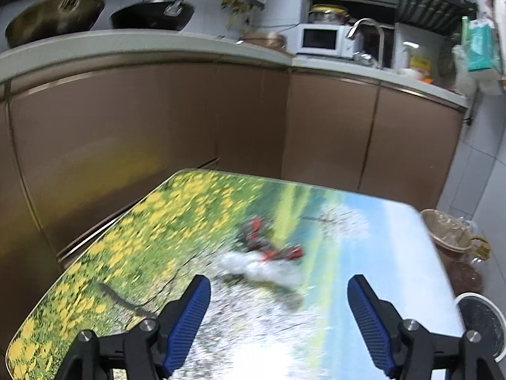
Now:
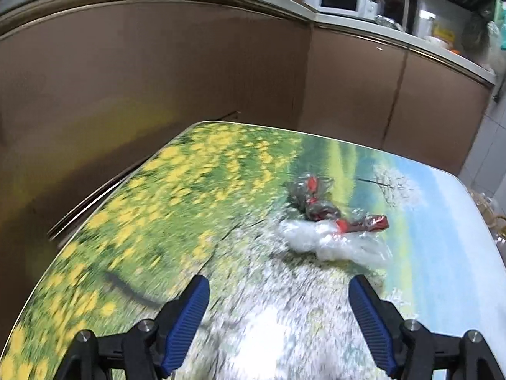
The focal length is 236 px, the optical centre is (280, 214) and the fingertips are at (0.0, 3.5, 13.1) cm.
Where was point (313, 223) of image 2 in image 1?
[244, 254]
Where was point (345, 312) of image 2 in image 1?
[263, 319]
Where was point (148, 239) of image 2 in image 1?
[132, 263]
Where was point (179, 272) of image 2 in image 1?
[151, 286]
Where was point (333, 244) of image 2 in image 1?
[257, 269]
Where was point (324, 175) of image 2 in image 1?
[272, 216]
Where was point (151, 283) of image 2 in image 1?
[132, 293]
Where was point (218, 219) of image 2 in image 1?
[183, 251]
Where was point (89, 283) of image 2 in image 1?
[88, 291]
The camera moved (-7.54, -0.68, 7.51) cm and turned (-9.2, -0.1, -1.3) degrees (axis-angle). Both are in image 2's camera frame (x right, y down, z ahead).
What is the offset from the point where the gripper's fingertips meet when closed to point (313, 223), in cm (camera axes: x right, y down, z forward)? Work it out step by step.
Same point in image 1: (244, 254)
Lens distortion: small
With the camera's turn undone = (244, 254) rotated by (9.2, 0.1, 1.3) degrees = (244, 215)
Parallax in x = 244 - 313 = -69 px
Pixels from centre = 244 - 280 = -36 px
Depth = (focal length × move right - pixels from centre × move ahead) / parallax = (236 × (-7.54) - (-36) × 7.51) / (-69) = (-1779.44 - (-270.36)) / (-69) = -1509.08 / (-69) = 21.9 cm
Right of the camera = (x - centre x) × depth / focal length = (313 - 280) × 21.9 / 236 = 3.1 cm
Down from the camera = (y - centre y) × depth / focal length = (223 - 214) × 21.9 / 236 = 0.8 cm
Offset = (right, down, depth) - fingertips = (3.1, 0.8, 21.9) - (0.0, 3.5, 13.1) = (3.1, -2.7, 8.8) cm
If I closed now, would that point be between the fingertips? no
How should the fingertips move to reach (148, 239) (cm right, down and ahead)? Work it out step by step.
Same point in image 1: (132, 263)
Lens distortion: too large to triangulate
Depth by eye ≈ 22.0 cm
Right of the camera ≈ -13.9 cm
Down from the camera ≈ 2.7 cm
Offset = (right, down, depth) - fingertips = (-13.9, 2.7, 22.0) - (0.0, 3.5, 13.1) = (-13.9, -0.8, 8.9) cm
If I closed now, would that point be between the fingertips? no
